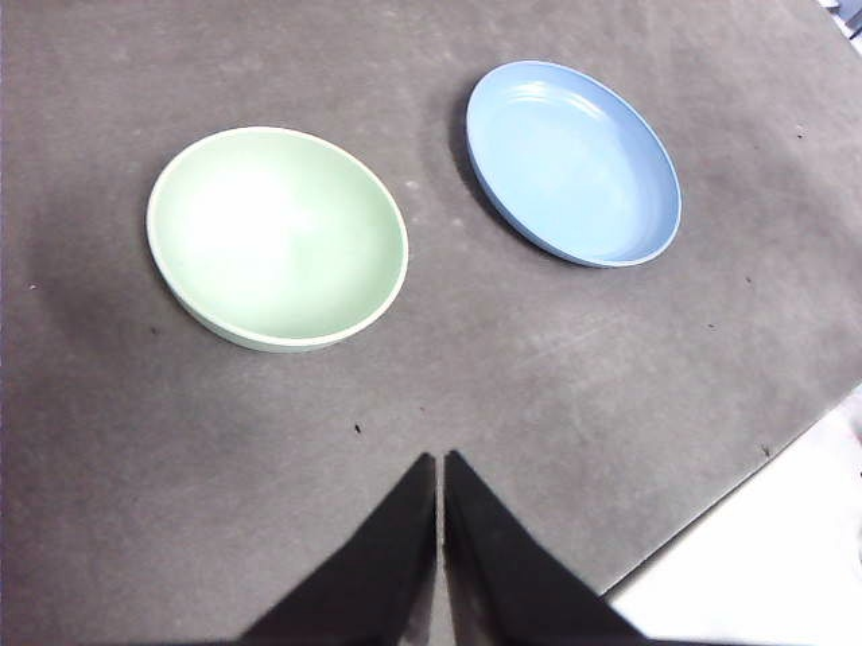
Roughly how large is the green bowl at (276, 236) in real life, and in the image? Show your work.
True span ≈ 13.7 cm
Edges: (148, 238), (406, 238)
Apparent span = 406 - 148 = 258 px
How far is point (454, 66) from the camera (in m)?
0.523
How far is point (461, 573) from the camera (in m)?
0.096
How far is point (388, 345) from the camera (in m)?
0.388
